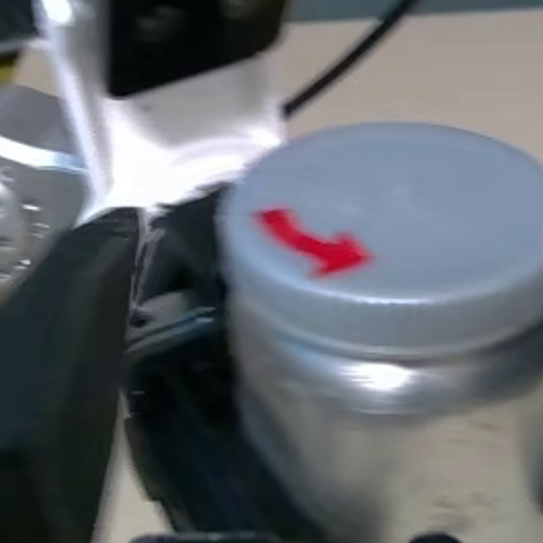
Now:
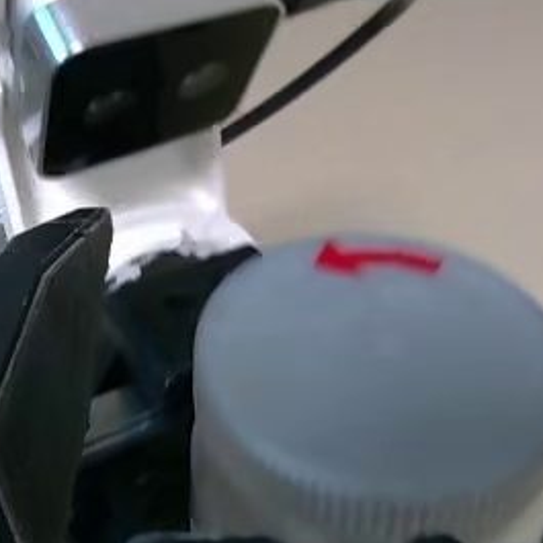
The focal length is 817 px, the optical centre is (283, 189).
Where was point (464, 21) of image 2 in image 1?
[539, 38]
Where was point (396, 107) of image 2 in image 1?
[471, 121]
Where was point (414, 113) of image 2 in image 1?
[490, 126]
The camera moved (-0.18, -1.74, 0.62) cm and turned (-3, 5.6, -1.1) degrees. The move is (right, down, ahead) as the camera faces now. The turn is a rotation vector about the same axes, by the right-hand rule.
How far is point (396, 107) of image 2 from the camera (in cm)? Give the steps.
In image 1: (471, 121)
Lens distortion: small
Corrected for the turn = (471, 121) rotated by (3, -5.6, 1.1) degrees = (391, 82)
Disparity in y = 82 − 107 = -25 px
Pixels from centre = 82 − 189 = -107 px
Depth = (focal length × move down − pixels from centre × move ahead) / disparity = (817 × (-1.74) − (-107) × 0.62) / (-25) = (-1421.58 − (-66.34)) / (-25) = -1355.24 / (-25) = 54.2 cm
